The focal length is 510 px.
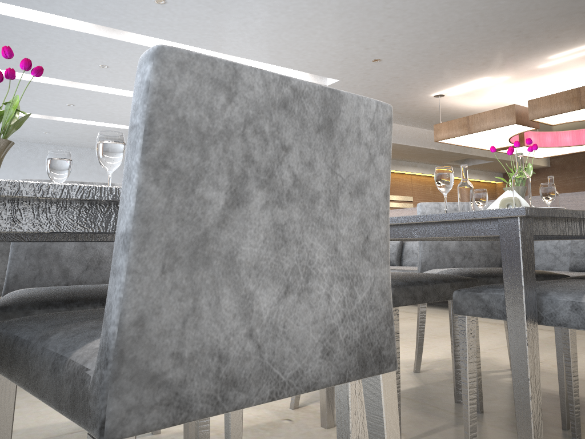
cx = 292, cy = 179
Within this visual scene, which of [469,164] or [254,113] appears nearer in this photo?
[254,113]

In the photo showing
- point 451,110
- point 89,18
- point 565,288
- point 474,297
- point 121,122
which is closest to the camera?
point 565,288

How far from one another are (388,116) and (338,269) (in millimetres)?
228

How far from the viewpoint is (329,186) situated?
649mm

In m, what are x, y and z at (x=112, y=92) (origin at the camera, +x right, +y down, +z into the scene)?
(-2.26, -1.09, 6.34)

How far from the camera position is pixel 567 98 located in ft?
16.9

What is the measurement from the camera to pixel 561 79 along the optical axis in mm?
5989

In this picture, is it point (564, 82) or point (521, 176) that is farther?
point (564, 82)

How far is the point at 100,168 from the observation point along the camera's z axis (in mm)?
9786

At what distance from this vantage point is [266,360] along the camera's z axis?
0.57 meters

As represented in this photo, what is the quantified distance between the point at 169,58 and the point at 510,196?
141cm

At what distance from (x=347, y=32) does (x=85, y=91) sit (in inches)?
136

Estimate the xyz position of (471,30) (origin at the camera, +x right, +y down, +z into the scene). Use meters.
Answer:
(1.63, -1.36, 4.59)

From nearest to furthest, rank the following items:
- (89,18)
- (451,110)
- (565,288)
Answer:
(565,288) → (89,18) → (451,110)

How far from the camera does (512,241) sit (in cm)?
108

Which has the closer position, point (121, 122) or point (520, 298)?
point (520, 298)

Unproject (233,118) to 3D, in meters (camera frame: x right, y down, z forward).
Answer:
(-0.06, -0.07, 0.56)

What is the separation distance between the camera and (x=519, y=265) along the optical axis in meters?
1.06

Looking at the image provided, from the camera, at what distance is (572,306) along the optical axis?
1.05 m

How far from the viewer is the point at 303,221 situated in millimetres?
621

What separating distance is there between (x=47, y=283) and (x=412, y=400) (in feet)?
4.27

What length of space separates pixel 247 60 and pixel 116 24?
153cm

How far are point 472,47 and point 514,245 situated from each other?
438cm
